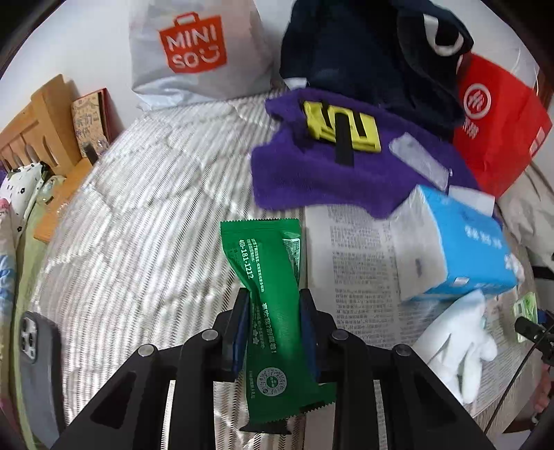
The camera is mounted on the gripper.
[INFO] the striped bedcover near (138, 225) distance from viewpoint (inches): 6.4
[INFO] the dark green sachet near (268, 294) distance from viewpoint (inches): 4.5
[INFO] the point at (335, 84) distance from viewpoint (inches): 9.9
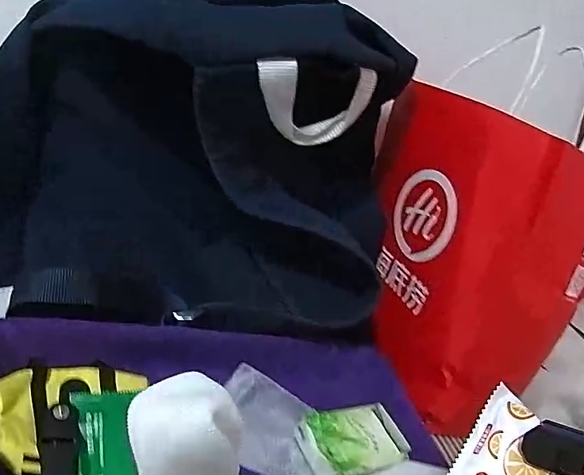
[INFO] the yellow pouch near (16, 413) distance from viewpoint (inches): 9.5
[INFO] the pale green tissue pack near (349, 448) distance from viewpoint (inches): 12.1
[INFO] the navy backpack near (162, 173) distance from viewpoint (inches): 16.0
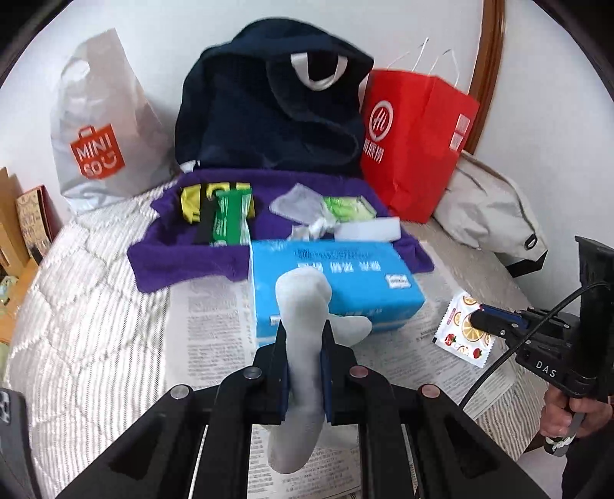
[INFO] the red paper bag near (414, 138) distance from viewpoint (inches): 12.0
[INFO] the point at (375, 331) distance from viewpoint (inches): 8.7
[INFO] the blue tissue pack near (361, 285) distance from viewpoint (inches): 7.7
